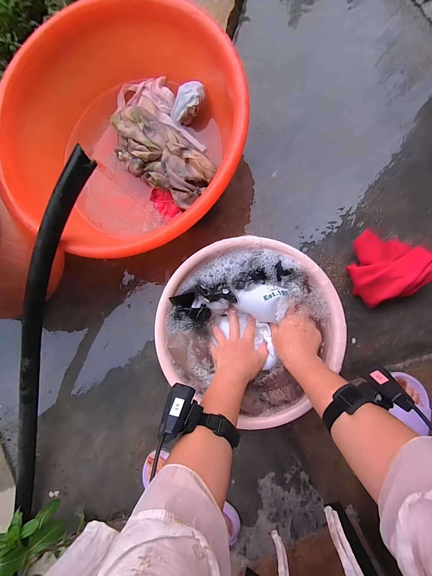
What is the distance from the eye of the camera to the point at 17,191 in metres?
0.593

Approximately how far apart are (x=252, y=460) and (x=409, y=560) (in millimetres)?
418

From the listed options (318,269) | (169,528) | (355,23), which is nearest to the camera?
(169,528)

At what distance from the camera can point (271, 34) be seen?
753 mm

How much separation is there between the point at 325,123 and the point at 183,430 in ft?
2.407

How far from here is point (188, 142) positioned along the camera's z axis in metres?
0.639

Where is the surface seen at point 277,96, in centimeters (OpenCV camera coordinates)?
(15.7, -47.8, 69.4)

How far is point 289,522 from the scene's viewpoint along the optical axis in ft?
1.775

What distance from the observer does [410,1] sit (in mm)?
670

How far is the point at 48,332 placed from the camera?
0.679 metres

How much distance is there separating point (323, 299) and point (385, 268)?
0.518 feet

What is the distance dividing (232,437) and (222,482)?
0.061 metres

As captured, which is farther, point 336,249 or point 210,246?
point 336,249

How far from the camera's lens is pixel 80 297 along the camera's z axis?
705 millimetres

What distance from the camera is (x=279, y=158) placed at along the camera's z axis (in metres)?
0.658

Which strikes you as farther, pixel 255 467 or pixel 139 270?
pixel 139 270

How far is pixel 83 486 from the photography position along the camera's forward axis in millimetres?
633

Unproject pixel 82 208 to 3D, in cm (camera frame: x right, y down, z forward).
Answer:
(-33.6, -19.9, 70.1)

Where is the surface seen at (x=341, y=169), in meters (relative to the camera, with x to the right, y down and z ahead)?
(0.297, -0.275, 0.631)

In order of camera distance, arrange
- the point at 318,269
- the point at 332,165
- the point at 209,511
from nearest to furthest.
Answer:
the point at 209,511 → the point at 318,269 → the point at 332,165

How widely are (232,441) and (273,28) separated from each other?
1005 millimetres

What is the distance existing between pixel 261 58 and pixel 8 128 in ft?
2.089

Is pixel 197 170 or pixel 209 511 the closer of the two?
pixel 209 511
